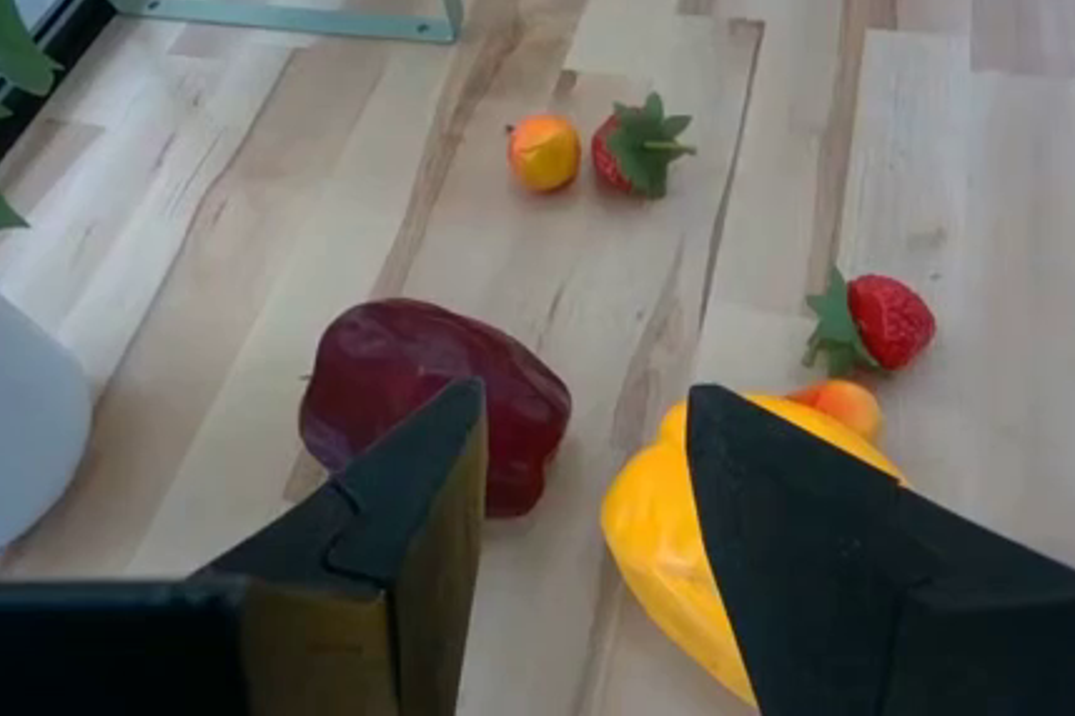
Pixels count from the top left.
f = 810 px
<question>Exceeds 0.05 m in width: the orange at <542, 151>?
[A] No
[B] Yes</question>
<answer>A</answer>
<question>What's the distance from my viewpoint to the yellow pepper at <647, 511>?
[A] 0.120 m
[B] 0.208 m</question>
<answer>B</answer>
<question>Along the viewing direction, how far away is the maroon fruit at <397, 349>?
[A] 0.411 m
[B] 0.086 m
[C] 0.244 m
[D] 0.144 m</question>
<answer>C</answer>
